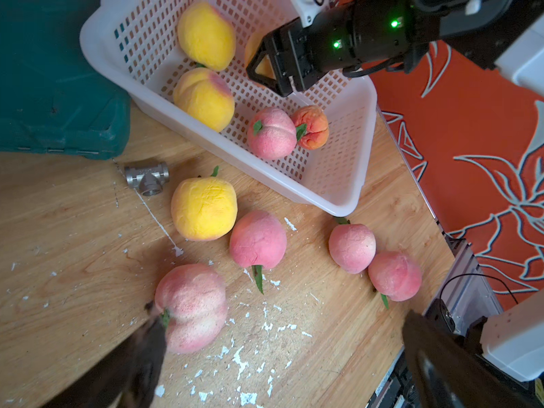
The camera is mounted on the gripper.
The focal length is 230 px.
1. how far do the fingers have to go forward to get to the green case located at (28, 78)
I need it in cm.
17.8
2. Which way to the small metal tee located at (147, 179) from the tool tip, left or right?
left
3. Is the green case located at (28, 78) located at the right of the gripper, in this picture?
Nope
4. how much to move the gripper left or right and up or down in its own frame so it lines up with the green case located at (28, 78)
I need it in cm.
left by 23.5; up by 8.5
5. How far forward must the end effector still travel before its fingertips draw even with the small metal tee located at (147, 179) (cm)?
18.8
